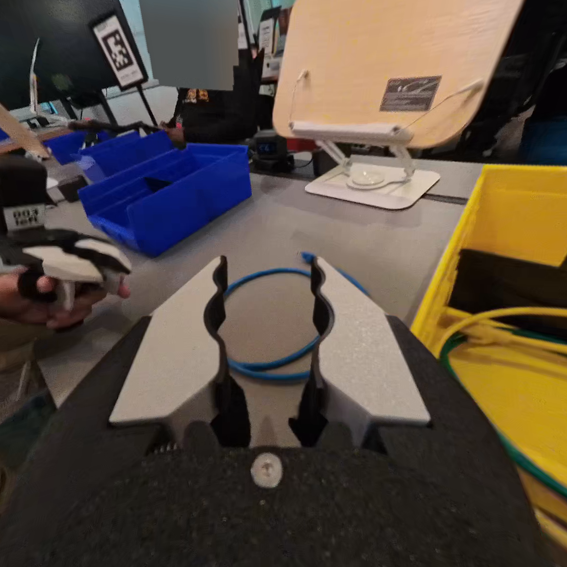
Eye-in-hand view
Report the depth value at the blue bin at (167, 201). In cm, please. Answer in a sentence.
The range from the camera to the blue bin at (167, 201) is 44.3cm.
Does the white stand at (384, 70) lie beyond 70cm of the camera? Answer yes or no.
no
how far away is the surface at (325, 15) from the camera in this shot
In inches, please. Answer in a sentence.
The surface at (325, 15) appears at a camera distance of 17.2in.
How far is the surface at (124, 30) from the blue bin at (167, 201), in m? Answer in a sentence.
The direct distance between the surface at (124, 30) and the blue bin at (167, 201) works out to 1.630m.
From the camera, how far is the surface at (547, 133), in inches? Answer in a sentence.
The distance from the camera to the surface at (547, 133) is 67.5in.
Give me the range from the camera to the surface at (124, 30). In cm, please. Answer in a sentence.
The estimated depth of the surface at (124, 30) from the camera is 136.9cm.
